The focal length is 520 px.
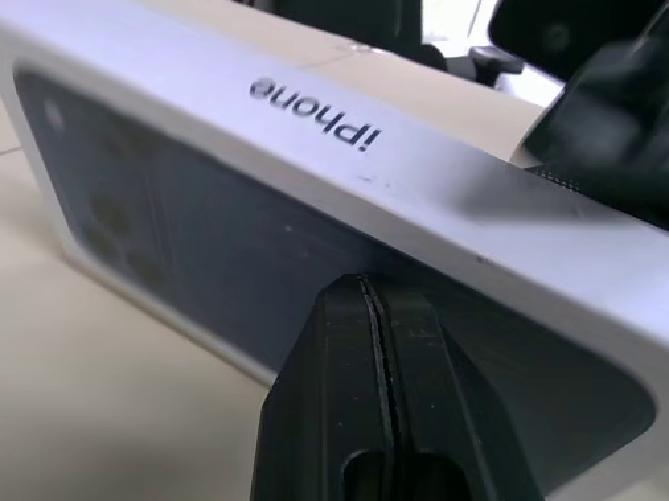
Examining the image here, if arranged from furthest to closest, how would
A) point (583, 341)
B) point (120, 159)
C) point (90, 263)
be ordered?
point (90, 263) → point (120, 159) → point (583, 341)

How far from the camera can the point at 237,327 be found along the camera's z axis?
6.03 inches

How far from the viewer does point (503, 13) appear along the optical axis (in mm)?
165

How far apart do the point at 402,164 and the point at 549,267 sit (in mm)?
31

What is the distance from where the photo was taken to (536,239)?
0.286 ft

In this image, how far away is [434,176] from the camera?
0.095 m

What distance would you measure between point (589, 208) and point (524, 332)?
25 mm

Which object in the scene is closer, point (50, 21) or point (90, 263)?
point (50, 21)

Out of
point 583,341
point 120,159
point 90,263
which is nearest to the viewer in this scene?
point 583,341

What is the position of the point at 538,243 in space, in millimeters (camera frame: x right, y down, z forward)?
(33, -1, 87)

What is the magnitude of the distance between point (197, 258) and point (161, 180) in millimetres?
25

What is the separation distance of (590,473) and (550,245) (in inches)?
2.07

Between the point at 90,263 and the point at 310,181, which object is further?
the point at 90,263

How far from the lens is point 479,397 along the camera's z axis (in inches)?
2.56

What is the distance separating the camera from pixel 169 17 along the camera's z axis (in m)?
0.119

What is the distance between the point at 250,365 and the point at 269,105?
9.3 cm

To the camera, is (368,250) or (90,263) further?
(90,263)

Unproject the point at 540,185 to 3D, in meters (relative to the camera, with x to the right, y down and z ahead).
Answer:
(0.037, -0.012, 0.094)

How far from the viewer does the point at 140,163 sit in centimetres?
12.2

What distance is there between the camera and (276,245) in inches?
4.51

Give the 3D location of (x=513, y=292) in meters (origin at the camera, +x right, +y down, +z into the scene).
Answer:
(0.029, 0.007, 0.087)

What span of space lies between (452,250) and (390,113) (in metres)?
0.034

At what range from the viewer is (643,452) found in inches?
3.78
